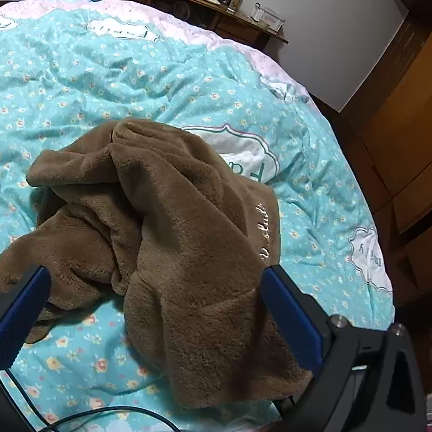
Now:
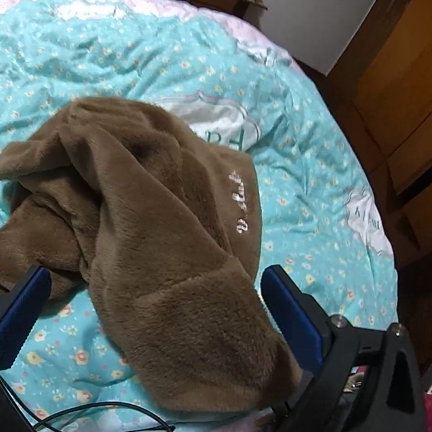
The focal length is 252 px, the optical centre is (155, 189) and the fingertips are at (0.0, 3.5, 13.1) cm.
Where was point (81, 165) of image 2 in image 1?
[130, 184]
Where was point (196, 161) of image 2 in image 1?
[233, 192]
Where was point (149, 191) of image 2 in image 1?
[212, 217]
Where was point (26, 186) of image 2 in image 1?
[61, 196]
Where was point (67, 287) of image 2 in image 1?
[94, 297]
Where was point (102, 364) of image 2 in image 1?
[120, 373]
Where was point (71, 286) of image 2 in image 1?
[98, 296]
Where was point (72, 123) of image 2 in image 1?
[119, 142]
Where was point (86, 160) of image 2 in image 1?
[137, 181]
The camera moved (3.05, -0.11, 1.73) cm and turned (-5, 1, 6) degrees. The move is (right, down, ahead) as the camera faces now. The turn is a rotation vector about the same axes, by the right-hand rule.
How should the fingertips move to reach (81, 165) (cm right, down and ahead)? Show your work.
Same point in image 1: (130, 184)
Lens distortion: small
Without the rotation = (130, 184) rotated by (5, -1, -6) degrees = (124, 165)
Parallax in x = 124 - 81 = 43 px
Pixels from centre = 124 - 155 = -31 px
Depth = (focal length · move right - pixels from centre · move ahead) / parallax = (252 · 3.05 - (-31) · 1.73) / 43 = (768.6 - (-53.63)) / 43 = 822.23 / 43 = 19.1 cm
Right of the camera = (x - centre x) · depth / focal length = (81 - 155) · 19.1 / 252 = -5.6 cm
Down from the camera = (y - centre y) · depth / focal length = (165 - 189) · 19.1 / 252 = -1.8 cm
Offset = (right, down, depth) - fingertips = (-5.6, -1.8, 19.1) - (0.0, 3.5, 13.1) = (-5.6, -5.3, 6.0) cm
Would closing now pinch that exact spot? no
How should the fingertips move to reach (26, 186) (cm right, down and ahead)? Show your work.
Same point in image 1: (61, 196)
Lens distortion: too large to triangulate
Depth by eye ≈ 23.3 cm
Right of the camera ≈ -13.1 cm
Down from the camera ≈ -0.3 cm
Offset = (right, down, depth) - fingertips = (-13.1, -0.3, 23.3) - (0.0, 3.5, 13.1) = (-13.1, -3.8, 10.2) cm
Would closing now pinch that exact spot? no
